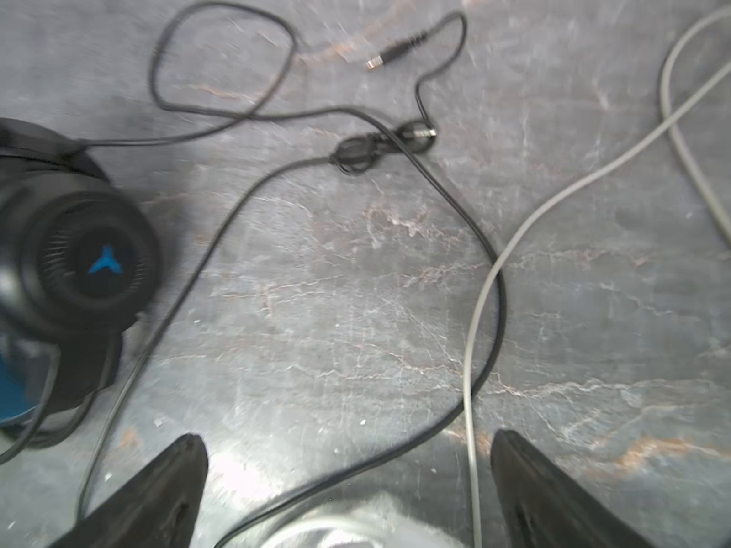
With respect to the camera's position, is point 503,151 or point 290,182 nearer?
point 503,151

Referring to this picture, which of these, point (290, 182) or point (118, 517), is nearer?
point (118, 517)

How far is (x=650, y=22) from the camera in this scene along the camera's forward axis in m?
0.20

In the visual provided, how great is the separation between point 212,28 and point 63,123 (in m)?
0.17

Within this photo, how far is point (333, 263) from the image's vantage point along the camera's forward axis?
210 mm

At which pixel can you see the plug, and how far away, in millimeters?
(386, 55), 226 millimeters

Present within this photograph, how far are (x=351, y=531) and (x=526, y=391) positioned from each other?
0.406 ft

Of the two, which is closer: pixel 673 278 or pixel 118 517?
pixel 118 517

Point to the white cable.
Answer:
(465, 375)

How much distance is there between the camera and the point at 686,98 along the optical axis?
0.628ft

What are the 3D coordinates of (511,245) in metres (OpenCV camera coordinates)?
(0.088, -0.016, 0.193)

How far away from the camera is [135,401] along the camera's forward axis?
218 mm

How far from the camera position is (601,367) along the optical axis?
0.18 metres

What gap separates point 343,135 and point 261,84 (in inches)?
3.43

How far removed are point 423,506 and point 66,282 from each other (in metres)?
0.23

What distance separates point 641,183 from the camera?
18.7 cm

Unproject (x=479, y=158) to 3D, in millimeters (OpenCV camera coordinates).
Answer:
(73, -71, 205)

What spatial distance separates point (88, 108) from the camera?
27.3 centimetres

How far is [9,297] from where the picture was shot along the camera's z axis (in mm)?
144
